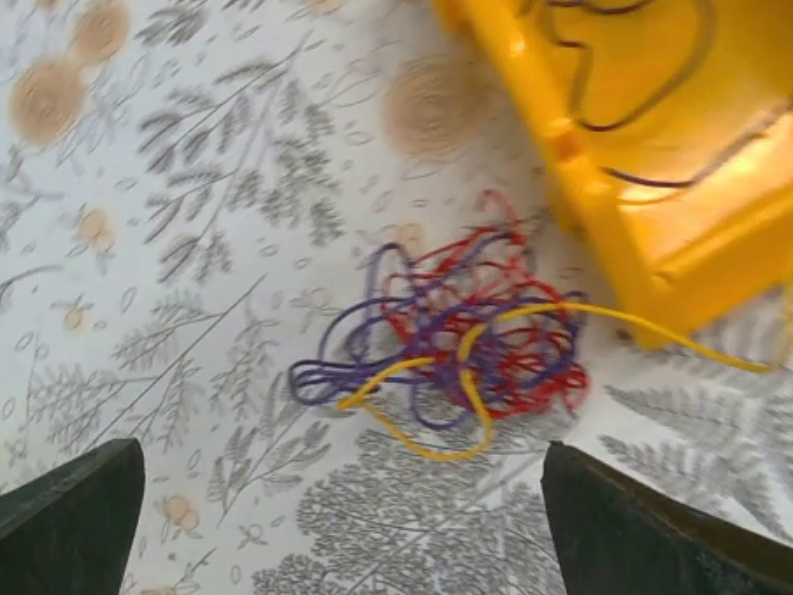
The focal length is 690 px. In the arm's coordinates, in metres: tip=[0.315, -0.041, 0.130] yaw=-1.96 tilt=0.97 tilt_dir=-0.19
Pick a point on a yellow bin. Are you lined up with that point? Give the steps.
Yellow bin: at (746, 32)
Where the gripper would land if lowered vertically: (433, 442)
Offset right in the image ≈ 0.109 m
Offset up in the image ≈ 0.139 m
Image right, in the arm's axes = (cos(yaw), sin(yaw)) = (cos(-1.96), sin(-1.96)) = (-0.379, -0.925)
Image up, in the arm's axes = (-sin(yaw), cos(yaw)) = (0.925, -0.379)
Move = offset right × image right + offset up × image up = 0.109 × (-0.379, -0.925) + 0.139 × (0.925, -0.379) = (0.087, -0.154) m
Target = tip + move = (0.315, -0.041) + (0.087, -0.154) = (0.402, -0.195) m
Length of the move = √(0.087² + (-0.154)²) = 0.177 m
Lined up (within 0.02 m)? 0.177 ≥ 0.02, so no
